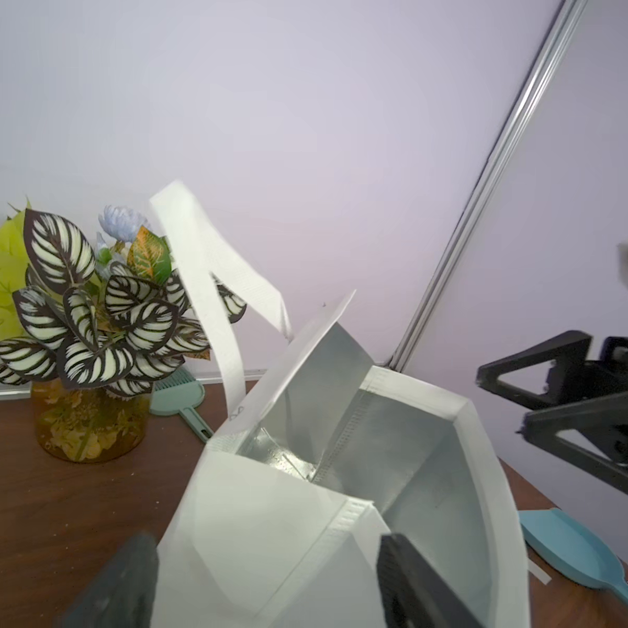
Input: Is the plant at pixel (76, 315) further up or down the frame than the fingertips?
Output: Up.
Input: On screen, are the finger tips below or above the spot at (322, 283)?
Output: Below.
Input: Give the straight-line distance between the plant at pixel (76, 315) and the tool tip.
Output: Around 24.2 cm.
